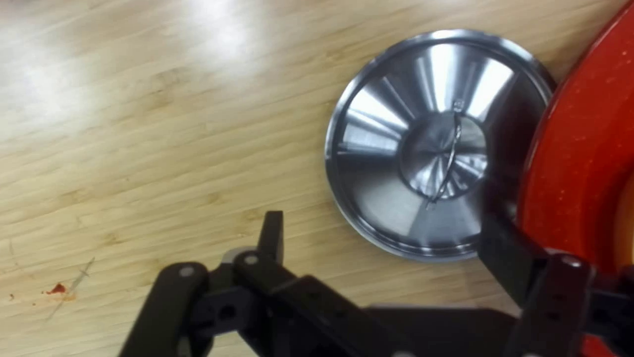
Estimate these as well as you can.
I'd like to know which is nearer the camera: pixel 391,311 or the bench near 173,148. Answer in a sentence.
Pixel 391,311 is closer.
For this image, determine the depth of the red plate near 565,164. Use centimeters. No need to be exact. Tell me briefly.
Approximately 18 cm.
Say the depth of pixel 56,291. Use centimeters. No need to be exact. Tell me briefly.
Around 24 cm.
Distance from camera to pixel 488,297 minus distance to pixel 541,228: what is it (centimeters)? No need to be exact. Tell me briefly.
Estimated 3 cm.
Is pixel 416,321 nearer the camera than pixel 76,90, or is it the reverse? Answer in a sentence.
Pixel 416,321 is closer.
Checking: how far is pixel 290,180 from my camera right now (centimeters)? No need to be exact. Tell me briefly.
Depth: 21 cm.
